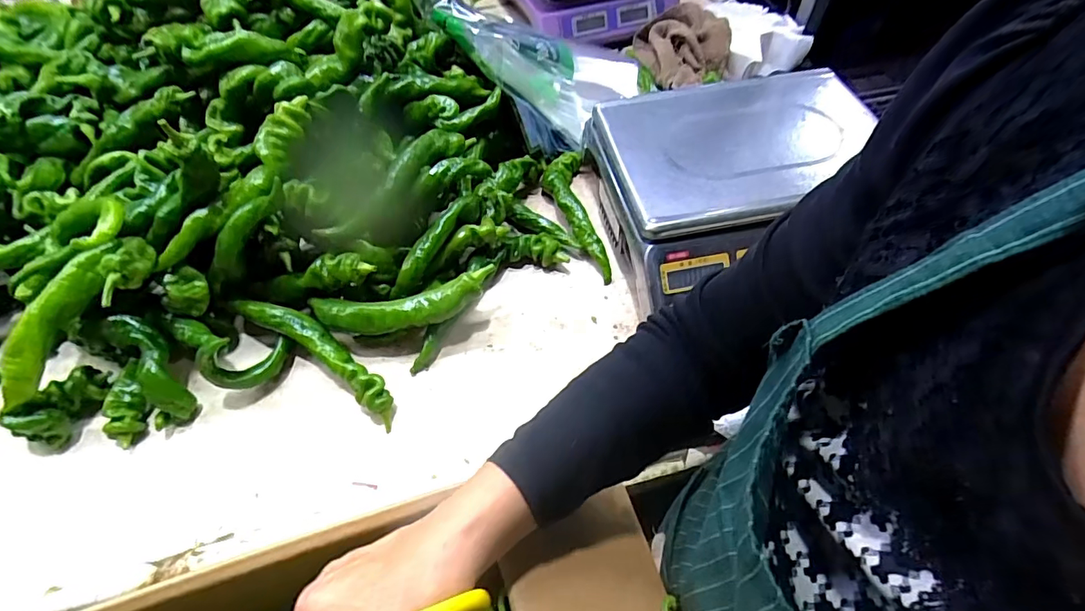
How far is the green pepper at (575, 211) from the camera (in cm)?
65.4
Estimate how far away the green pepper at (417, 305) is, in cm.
53.2
